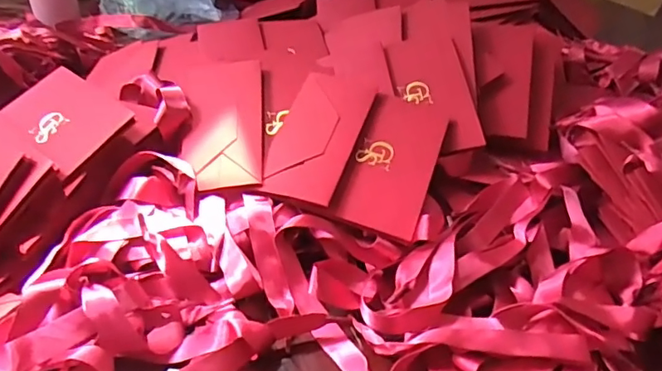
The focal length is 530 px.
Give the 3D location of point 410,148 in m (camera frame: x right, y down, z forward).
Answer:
(0.069, -0.032, 0.467)

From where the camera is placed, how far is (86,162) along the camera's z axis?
0.423 metres

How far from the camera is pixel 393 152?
46.6 centimetres

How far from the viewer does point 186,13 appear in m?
0.851

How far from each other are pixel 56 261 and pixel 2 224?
0.048 m

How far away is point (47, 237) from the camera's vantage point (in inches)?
15.88

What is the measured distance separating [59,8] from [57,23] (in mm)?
26

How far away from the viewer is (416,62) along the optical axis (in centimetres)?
54.0

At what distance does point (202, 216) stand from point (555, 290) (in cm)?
27.4

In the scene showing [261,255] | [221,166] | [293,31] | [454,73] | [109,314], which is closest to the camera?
[109,314]

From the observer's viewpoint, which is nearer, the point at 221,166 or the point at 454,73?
the point at 221,166

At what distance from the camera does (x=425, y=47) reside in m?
0.549

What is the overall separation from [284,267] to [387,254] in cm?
8.5

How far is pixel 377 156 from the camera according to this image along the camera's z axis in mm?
464

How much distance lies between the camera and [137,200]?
0.428 m

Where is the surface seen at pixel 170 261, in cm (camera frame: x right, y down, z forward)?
(-11.9, 5.6, 39.5)

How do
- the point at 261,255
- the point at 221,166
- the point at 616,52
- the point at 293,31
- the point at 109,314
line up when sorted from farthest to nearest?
1. the point at 616,52
2. the point at 293,31
3. the point at 221,166
4. the point at 261,255
5. the point at 109,314

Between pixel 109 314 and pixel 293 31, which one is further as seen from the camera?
pixel 293 31

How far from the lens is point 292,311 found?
0.392 m

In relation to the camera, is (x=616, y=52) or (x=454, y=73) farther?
(x=616, y=52)

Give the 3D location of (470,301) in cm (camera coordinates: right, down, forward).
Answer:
(10.6, 8.8, 40.3)

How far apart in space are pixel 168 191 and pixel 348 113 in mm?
170

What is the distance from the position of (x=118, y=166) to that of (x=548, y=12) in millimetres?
757
